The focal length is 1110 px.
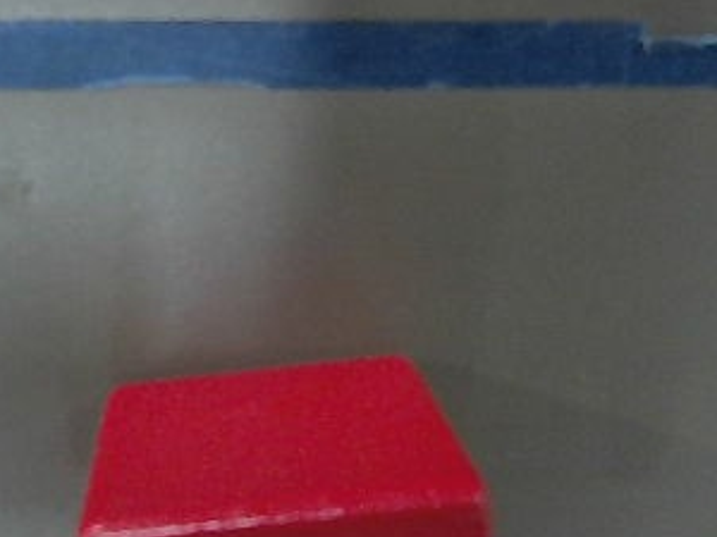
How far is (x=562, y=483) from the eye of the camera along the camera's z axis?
18.8 centimetres

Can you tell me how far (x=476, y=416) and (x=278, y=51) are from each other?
0.067m

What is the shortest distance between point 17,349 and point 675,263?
104mm

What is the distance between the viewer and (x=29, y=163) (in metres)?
0.161

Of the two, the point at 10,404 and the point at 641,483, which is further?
the point at 641,483

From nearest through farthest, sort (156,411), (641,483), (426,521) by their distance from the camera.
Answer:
(426,521) < (156,411) < (641,483)

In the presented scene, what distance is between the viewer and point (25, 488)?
17.4 centimetres

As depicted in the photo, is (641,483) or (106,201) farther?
(641,483)

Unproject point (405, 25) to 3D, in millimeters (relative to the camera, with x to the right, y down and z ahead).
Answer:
(7, -36, 165)

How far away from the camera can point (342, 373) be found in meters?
0.171

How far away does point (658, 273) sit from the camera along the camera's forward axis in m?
0.181

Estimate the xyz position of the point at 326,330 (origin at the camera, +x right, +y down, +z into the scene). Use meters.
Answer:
(-0.005, 0.010, 0.175)

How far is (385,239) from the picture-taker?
0.568 feet

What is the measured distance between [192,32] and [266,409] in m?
0.056

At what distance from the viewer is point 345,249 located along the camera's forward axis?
0.566ft

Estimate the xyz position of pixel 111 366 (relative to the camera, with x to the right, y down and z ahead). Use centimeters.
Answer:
(-3.9, 1.5, 17.1)

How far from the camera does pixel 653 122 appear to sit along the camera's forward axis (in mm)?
175

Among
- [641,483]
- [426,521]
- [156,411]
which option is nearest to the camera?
[426,521]

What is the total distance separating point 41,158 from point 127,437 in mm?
44

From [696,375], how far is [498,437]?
3.4 cm

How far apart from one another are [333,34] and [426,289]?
0.042m

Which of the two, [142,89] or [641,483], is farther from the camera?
[641,483]

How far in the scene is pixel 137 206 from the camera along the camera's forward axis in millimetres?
166
